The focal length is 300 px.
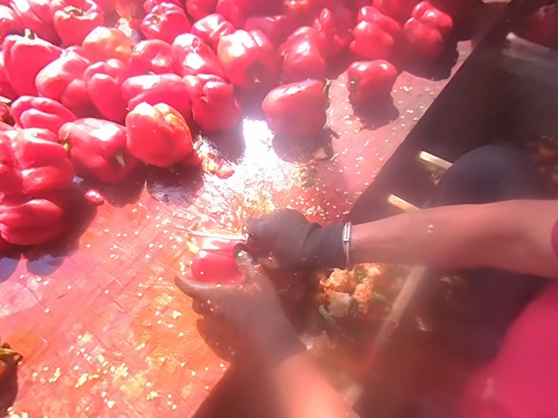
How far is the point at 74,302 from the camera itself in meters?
0.457

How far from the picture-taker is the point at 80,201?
524mm

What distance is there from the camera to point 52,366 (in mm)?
423

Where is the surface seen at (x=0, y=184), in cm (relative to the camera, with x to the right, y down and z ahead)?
(-38.6, -3.4, 42.3)

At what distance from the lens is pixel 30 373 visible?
42.2cm

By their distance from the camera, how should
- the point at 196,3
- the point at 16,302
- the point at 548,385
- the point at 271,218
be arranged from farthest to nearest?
1. the point at 196,3
2. the point at 16,302
3. the point at 271,218
4. the point at 548,385

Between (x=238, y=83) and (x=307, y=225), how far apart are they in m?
0.335

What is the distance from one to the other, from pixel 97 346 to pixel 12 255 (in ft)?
0.771

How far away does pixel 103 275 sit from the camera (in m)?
0.470

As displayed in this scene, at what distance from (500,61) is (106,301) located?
0.926 m

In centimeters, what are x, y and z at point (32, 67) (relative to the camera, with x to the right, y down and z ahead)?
(-44.5, -25.7, 55.1)

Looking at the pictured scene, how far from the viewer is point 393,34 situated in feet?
1.784

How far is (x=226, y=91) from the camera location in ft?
1.632

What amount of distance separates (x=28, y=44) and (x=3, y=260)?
0.377 metres

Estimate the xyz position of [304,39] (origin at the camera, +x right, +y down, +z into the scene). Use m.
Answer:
(0.044, -0.298, 0.535)

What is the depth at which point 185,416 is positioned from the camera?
1.287ft

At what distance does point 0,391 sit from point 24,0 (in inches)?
29.72

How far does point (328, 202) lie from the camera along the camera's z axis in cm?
49.2

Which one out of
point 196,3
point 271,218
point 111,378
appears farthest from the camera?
point 196,3

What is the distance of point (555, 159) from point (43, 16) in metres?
1.212

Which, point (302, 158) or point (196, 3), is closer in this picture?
point (302, 158)

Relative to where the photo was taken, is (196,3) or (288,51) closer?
(288,51)

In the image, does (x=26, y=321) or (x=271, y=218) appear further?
(x=26, y=321)
